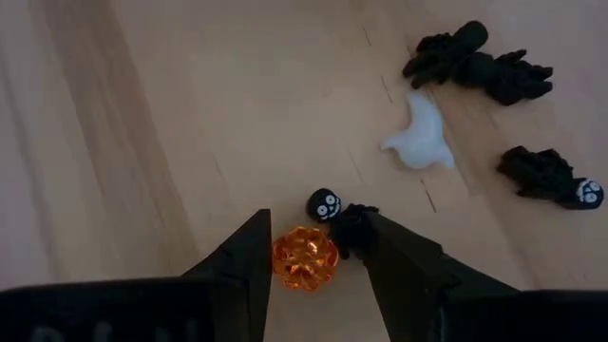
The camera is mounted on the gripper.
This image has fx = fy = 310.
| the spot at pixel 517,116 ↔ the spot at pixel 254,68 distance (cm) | 11 |
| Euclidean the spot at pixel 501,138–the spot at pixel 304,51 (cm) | 8 |
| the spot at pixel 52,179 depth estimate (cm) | 11 |
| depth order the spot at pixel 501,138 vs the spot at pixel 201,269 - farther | spot at pixel 501,138 |
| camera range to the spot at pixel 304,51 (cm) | 12 |
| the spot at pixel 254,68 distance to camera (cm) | 12 |
